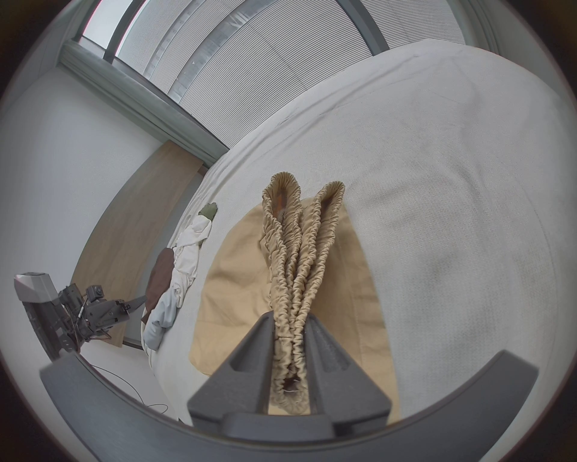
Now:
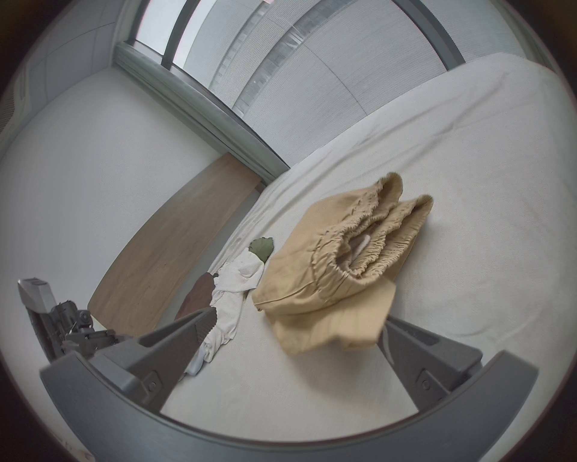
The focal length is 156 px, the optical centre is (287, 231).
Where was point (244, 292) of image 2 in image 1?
[199, 243]
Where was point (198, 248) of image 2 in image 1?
[152, 234]
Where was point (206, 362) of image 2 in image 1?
[179, 307]
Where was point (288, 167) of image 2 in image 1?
[228, 148]
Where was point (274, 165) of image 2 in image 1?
[214, 147]
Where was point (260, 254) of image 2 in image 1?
[207, 215]
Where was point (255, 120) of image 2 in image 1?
[194, 106]
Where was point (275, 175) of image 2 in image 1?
[216, 157]
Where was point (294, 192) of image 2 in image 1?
[231, 168]
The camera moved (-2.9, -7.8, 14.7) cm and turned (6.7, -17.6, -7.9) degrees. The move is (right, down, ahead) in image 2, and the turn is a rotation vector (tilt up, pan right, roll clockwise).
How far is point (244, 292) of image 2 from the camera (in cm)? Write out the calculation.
Match in image 1: (199, 243)
Lens distortion: too large to triangulate
Estimated depth ≈ 34.8 cm
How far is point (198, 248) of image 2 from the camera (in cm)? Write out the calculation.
Match in image 1: (152, 234)
Lens distortion: too large to triangulate
Estimated depth ≈ 87.6 cm
